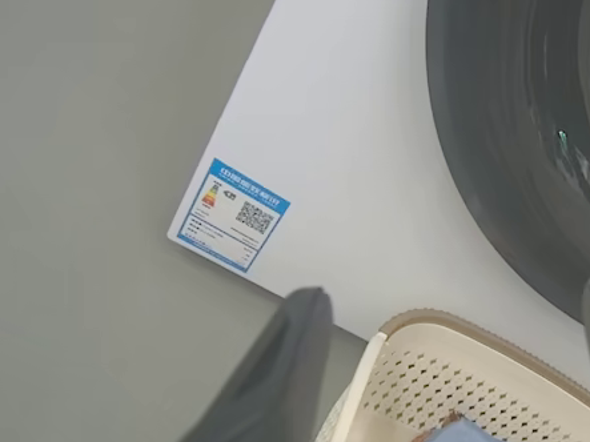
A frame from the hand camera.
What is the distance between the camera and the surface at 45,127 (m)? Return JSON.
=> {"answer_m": 0.682}
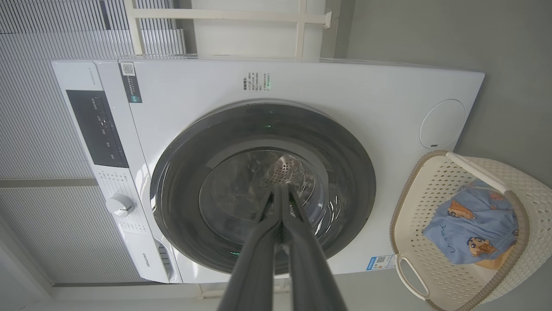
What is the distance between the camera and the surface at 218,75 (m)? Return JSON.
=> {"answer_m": 0.369}
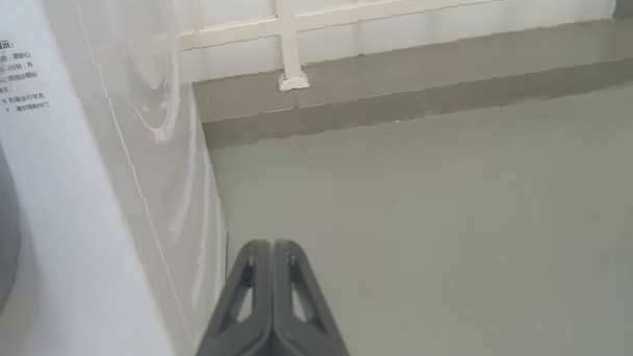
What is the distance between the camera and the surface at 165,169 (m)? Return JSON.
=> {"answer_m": 0.500}
